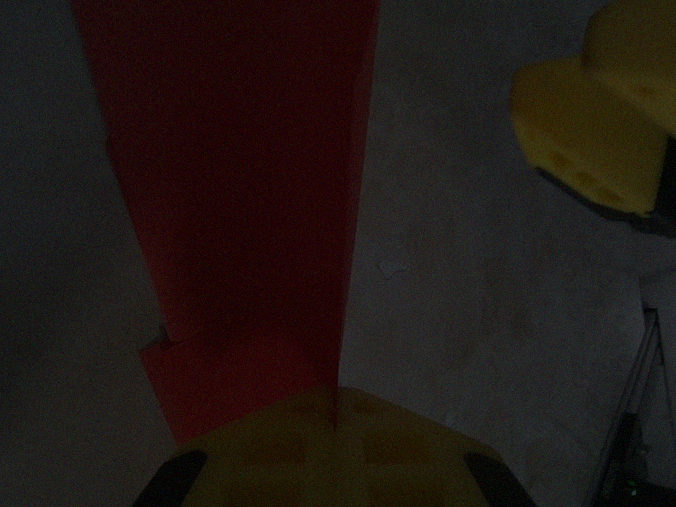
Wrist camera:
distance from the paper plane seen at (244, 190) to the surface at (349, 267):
0.04 metres
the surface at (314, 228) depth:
0.11 metres
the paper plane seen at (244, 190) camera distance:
0.10 metres
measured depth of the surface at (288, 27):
0.11 metres
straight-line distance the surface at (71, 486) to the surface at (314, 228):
0.08 metres
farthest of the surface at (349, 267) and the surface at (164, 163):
the surface at (349, 267)
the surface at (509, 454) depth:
0.21 metres
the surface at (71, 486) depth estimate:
0.08 metres
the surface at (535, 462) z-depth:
0.23 metres
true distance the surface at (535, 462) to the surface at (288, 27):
0.25 metres
